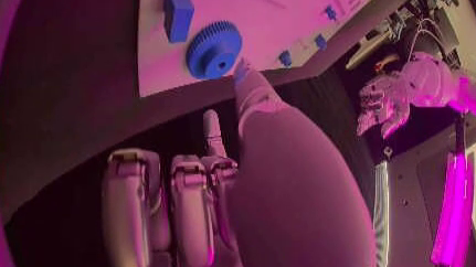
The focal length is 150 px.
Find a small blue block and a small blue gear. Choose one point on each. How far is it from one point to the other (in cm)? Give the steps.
Small blue block: pixel (178, 3), depth ≈ 6.3 cm
Small blue gear: pixel (214, 50), depth ≈ 12.6 cm
Gap across the image ≈ 0.9 cm
Depth gap = 12.6 - 6.3 = 6.3 cm
Total distance = √(gap across the image² + depth gap²) = √(0.9² + 6.3²) = 6.4 cm
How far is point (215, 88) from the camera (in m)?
0.249
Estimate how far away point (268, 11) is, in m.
0.134
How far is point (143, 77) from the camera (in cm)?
11.3
